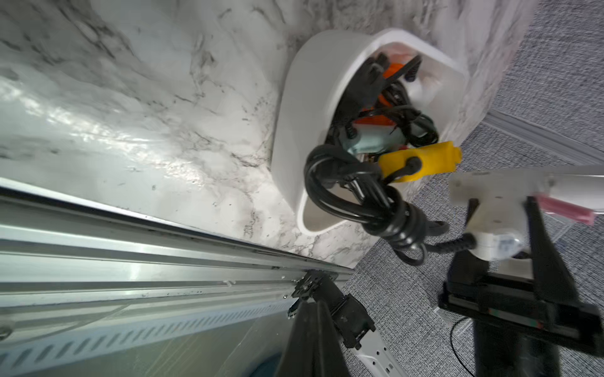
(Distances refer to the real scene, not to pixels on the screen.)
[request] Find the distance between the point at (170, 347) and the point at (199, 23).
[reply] about 33.8cm
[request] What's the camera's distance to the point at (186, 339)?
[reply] about 28.7cm
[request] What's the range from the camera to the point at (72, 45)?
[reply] about 9.0cm
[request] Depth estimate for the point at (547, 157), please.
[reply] about 66.7cm
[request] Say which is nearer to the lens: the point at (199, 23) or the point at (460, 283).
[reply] the point at (199, 23)
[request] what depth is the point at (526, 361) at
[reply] about 16.2cm
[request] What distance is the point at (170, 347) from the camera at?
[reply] about 27.2cm
